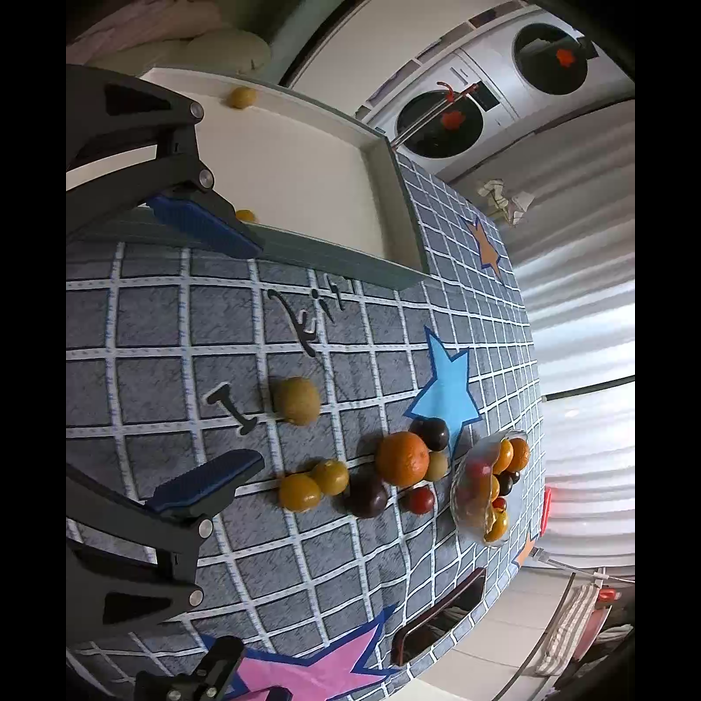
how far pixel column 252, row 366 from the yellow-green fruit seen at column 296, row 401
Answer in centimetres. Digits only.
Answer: 3.3
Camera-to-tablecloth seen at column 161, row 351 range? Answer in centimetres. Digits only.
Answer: 12.0
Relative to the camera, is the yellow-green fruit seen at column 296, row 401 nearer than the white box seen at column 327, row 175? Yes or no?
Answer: yes
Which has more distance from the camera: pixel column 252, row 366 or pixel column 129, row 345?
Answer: pixel column 252, row 366
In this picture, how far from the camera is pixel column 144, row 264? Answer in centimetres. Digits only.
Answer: 11.9
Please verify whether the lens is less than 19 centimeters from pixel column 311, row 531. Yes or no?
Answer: yes
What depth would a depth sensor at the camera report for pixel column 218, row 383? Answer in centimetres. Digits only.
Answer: 13.4
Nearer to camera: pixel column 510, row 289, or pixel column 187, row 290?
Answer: pixel column 187, row 290
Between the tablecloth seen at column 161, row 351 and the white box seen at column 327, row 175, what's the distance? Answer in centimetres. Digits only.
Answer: 21.1
